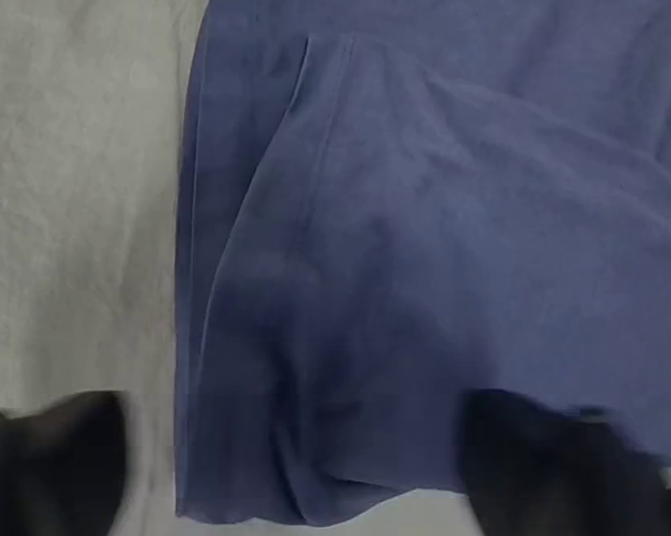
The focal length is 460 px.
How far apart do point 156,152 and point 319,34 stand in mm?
87

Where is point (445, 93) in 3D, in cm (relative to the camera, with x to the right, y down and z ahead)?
(4.7, -7.1, 17.9)

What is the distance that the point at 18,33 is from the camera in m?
0.149

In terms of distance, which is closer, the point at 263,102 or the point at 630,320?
the point at 263,102

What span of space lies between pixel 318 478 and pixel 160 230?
94 millimetres

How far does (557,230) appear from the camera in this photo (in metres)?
0.184

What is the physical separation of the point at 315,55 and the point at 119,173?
0.091m

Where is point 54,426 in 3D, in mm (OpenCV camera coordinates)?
(-53, 33, 76)

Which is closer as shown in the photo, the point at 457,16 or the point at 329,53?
the point at 329,53

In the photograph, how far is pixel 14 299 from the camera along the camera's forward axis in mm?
125

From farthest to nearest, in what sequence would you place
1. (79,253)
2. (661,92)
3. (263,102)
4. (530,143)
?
(661,92) → (530,143) → (263,102) → (79,253)

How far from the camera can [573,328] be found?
0.185 metres

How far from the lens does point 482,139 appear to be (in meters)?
0.178

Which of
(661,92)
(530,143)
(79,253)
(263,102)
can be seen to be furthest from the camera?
(661,92)

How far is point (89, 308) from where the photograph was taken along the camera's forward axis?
0.429 ft

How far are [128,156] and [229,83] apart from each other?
0.156 feet

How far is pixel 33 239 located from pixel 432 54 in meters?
0.180

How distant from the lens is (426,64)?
0.185m

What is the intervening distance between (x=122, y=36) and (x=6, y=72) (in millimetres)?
53

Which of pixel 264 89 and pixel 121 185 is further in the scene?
pixel 264 89

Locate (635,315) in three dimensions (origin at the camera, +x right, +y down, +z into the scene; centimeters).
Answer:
(14.5, 2.9, 19.6)

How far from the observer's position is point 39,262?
130 mm

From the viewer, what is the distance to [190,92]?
0.514ft
